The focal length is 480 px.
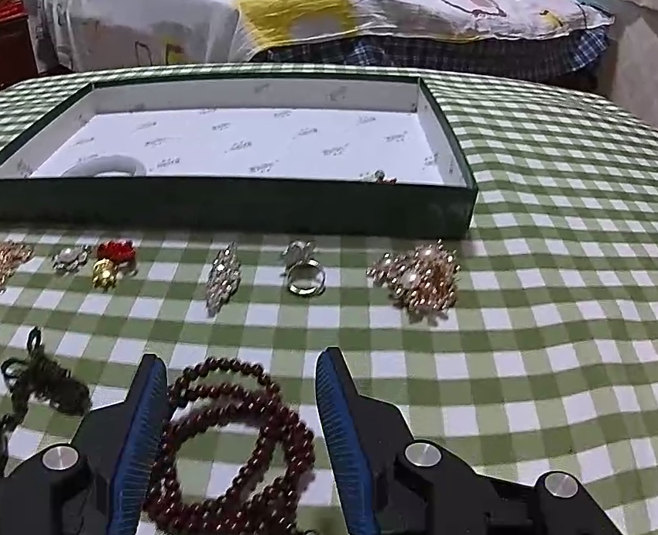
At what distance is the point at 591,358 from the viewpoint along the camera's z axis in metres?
0.20

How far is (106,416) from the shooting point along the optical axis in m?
0.08

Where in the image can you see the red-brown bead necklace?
[236,458]

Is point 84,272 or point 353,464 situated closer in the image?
point 353,464

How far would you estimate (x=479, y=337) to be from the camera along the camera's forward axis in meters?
0.22

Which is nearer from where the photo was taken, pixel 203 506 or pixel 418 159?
pixel 203 506

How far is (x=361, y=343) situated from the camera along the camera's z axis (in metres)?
0.21

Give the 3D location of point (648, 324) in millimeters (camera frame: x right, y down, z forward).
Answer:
(182, 33, 222)

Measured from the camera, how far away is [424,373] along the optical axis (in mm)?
199

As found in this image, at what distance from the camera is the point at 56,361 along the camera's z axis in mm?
178

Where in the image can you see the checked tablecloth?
(584, 350)

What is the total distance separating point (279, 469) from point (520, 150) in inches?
13.11

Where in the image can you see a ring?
(303, 272)

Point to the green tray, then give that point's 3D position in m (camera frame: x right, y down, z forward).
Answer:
(221, 203), at (-0.060, -0.036, 0.260)

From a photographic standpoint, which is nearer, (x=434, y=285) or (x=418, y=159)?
(x=434, y=285)

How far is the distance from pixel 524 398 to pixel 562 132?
1.122 feet

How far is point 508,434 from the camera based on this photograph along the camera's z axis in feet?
0.57

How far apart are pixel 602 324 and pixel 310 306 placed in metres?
0.16

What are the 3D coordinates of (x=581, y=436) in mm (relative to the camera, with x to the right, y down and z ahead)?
(109, 70, 171)

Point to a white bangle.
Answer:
(112, 169)

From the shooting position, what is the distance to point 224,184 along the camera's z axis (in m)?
0.25
